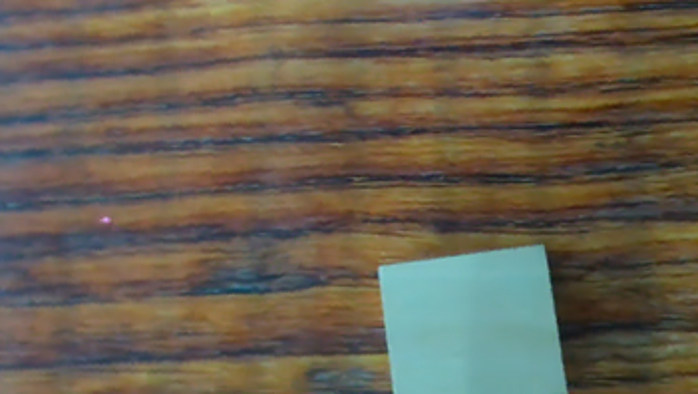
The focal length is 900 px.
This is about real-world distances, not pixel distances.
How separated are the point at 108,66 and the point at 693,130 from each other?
0.818 feet

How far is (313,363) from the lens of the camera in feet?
1.245

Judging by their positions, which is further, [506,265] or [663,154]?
[663,154]

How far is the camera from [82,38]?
400 millimetres

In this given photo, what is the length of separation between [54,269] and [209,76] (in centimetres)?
10.3

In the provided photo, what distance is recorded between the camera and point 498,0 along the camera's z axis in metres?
0.376

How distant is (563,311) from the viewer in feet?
1.199

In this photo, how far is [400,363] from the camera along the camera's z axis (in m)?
0.317

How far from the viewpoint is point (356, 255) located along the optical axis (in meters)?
0.379

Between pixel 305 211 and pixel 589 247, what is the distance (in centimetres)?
12.0

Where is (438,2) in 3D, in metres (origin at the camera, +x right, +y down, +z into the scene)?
(0.038, -0.083, 0.379)

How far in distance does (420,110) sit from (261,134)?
68 millimetres

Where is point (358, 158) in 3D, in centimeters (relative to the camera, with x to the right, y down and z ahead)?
(0.4, -1.6, 38.1)

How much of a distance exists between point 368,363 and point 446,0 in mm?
156

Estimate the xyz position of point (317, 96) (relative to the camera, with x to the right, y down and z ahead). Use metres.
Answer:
(-0.013, -0.043, 0.385)

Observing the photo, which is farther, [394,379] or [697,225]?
[697,225]

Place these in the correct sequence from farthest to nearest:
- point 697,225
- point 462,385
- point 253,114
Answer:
1. point 253,114
2. point 697,225
3. point 462,385

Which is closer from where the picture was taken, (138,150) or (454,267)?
(454,267)

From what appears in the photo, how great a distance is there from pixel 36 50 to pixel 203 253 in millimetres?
113

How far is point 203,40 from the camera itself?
393 millimetres

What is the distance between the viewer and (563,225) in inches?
14.45

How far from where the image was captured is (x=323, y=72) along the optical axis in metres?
0.385

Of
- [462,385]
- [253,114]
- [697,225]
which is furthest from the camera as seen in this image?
[253,114]
